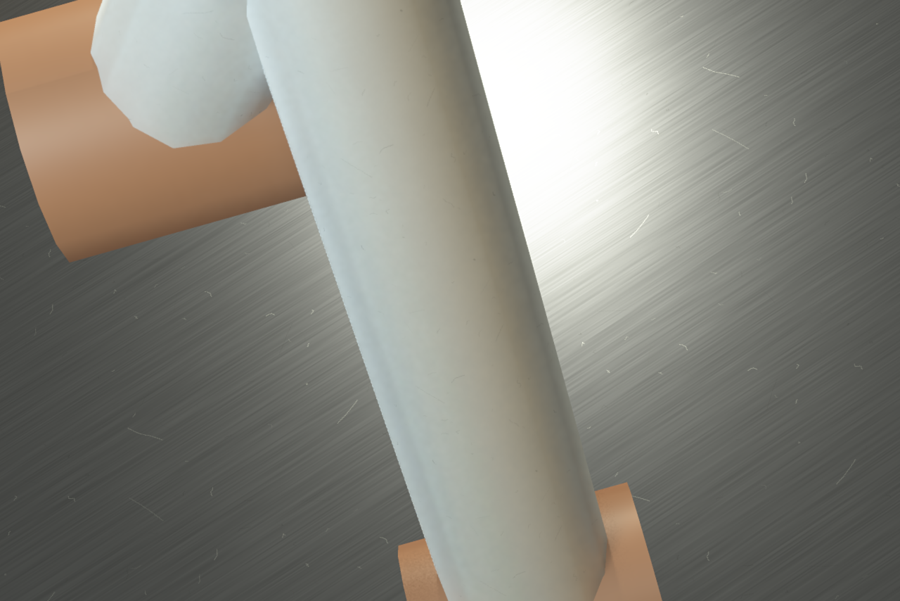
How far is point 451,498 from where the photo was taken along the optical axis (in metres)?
1.220

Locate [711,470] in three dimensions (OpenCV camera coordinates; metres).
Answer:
(0.140, 0.091, 1.579)

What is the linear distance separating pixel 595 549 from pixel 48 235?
0.564 metres

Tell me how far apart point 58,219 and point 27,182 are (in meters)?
0.627

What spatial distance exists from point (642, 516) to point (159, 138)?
52.7 cm

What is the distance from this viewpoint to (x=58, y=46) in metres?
1.131

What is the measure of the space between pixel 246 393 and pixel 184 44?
0.603 metres

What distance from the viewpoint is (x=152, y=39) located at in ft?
3.530

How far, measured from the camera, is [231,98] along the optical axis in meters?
1.097

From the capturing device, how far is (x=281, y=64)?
1051 mm

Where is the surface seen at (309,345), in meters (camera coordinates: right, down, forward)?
(-0.079, 0.026, 1.662)

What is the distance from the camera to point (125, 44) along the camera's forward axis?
1.091 metres

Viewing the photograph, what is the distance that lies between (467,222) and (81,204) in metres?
0.150

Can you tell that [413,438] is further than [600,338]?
No

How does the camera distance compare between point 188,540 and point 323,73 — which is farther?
point 188,540

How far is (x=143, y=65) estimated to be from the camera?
1091 mm

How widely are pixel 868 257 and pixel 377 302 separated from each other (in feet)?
1.837

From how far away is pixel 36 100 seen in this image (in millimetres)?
1123

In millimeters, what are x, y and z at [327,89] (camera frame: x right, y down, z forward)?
(-44, -75, 1050)

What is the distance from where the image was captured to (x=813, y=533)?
5.084ft

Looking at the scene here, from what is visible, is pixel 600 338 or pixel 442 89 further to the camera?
pixel 600 338

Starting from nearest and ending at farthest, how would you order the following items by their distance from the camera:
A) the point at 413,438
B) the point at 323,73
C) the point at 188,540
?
the point at 323,73 → the point at 413,438 → the point at 188,540

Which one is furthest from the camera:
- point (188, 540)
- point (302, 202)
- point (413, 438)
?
point (302, 202)
